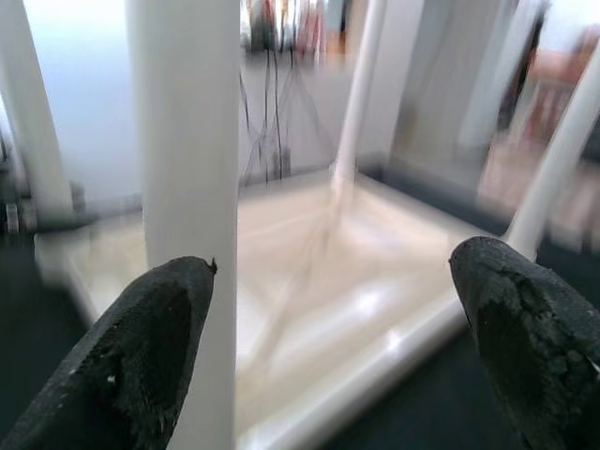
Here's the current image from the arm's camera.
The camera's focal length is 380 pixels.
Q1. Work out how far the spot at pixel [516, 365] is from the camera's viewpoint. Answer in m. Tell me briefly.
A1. 0.068 m, roughly.

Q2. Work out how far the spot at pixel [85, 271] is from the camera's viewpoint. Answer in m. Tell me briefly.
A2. 0.357 m, roughly.

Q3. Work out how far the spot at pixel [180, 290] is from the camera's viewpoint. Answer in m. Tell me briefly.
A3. 0.079 m, roughly.

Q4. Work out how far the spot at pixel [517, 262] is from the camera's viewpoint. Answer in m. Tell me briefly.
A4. 0.078 m, roughly.

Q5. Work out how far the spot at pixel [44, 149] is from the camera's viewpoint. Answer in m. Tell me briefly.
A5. 0.386 m, roughly.

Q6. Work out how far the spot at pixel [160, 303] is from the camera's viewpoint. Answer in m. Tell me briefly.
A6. 0.073 m, roughly.

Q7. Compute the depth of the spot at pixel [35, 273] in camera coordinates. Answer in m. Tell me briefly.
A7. 0.372 m or so.

